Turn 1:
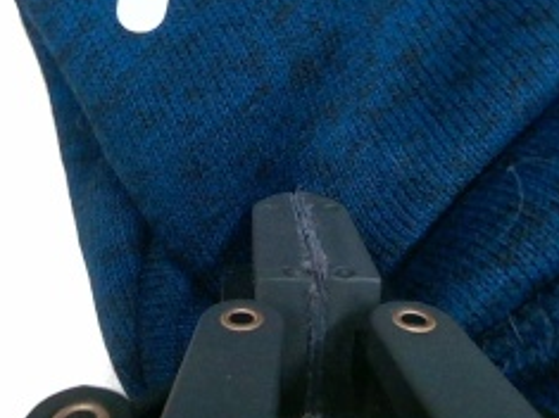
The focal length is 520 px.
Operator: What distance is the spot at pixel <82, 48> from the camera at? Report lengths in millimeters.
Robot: Maybe 130 mm.
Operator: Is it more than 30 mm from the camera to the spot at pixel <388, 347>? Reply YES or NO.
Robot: YES
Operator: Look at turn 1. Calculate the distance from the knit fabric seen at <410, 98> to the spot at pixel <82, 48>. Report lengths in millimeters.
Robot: About 84 mm.
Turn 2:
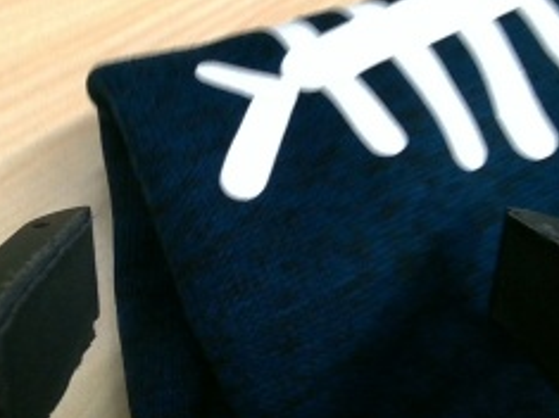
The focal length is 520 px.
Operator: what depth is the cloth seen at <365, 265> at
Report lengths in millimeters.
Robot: It's 101 mm away.
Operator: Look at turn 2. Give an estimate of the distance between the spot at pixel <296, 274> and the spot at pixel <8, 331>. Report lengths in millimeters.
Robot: roughly 51 mm
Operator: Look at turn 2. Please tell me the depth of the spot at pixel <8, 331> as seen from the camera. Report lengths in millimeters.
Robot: 63 mm or so.
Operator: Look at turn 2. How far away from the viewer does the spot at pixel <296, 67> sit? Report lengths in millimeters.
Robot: About 128 mm from the camera.
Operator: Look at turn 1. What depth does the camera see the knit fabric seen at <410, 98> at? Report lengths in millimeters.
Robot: Maybe 126 mm.
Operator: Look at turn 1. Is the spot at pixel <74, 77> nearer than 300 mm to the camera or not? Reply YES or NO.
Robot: YES
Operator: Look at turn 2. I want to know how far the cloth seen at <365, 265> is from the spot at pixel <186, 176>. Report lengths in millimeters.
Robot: roughly 39 mm
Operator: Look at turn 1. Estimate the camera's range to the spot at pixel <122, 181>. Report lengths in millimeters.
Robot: Approximately 120 mm.
